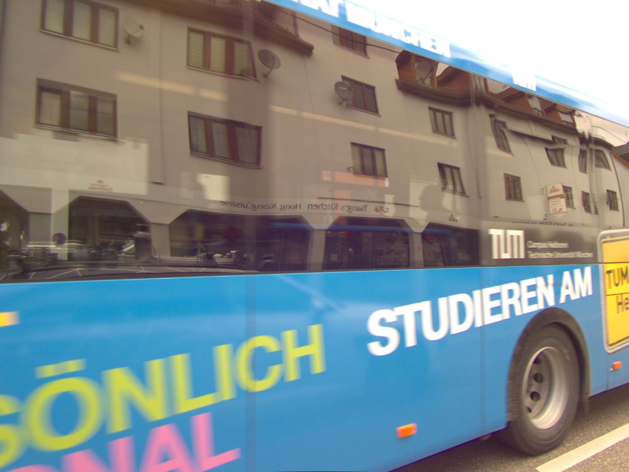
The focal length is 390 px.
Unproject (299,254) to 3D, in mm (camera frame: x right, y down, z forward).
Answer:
(-119, 141, 3051)

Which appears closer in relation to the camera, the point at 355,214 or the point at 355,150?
the point at 355,150

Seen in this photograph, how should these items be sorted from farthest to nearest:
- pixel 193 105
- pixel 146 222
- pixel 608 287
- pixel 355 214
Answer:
pixel 608 287 → pixel 193 105 → pixel 146 222 → pixel 355 214

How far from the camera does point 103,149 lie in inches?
56.6

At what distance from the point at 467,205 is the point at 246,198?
7.57 ft

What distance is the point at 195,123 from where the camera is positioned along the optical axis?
3.12 m

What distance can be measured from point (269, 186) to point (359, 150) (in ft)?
4.91

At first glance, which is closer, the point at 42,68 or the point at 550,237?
the point at 42,68

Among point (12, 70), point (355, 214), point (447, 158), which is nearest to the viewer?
point (12, 70)

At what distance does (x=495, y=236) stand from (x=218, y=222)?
8.88ft

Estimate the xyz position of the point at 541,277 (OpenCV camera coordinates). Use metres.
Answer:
(1.71, 0.30, 2.87)

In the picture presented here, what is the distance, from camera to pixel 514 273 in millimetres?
2708

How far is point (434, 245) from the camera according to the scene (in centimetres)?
320

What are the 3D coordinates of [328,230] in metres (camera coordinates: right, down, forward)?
(0.12, -0.04, 3.30)

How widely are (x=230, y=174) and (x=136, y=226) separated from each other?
6.74 feet

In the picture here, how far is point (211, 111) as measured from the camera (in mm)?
2574

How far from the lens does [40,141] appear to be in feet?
4.56

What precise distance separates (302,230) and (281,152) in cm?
134

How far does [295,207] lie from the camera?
3.07 m

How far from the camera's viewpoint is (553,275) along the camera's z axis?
2.94m

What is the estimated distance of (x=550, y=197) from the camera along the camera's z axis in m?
3.18

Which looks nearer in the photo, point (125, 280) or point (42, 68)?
point (42, 68)

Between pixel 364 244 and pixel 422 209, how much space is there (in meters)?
1.20
